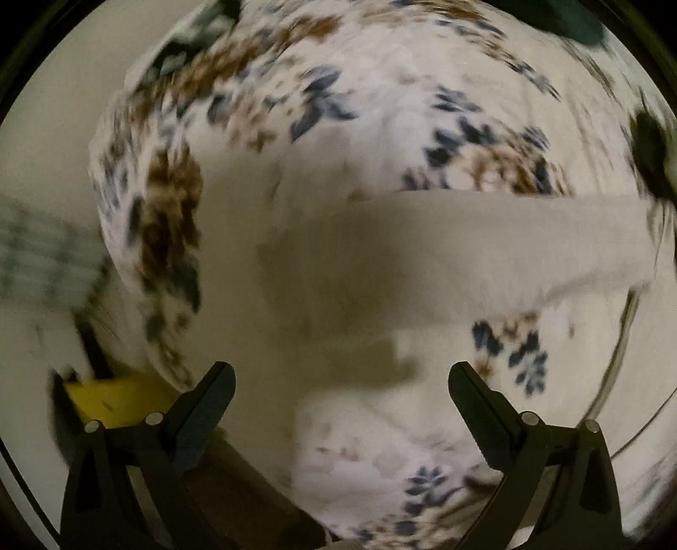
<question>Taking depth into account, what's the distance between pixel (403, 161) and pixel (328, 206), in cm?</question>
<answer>6.8</answer>
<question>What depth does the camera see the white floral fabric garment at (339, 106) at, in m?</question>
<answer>0.196</answer>
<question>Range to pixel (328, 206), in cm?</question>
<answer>17.9</answer>
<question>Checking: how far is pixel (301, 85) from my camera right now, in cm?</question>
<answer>20.6</answer>
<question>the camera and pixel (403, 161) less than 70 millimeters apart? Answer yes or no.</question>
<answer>no</answer>
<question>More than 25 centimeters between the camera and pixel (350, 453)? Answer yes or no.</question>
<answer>no</answer>
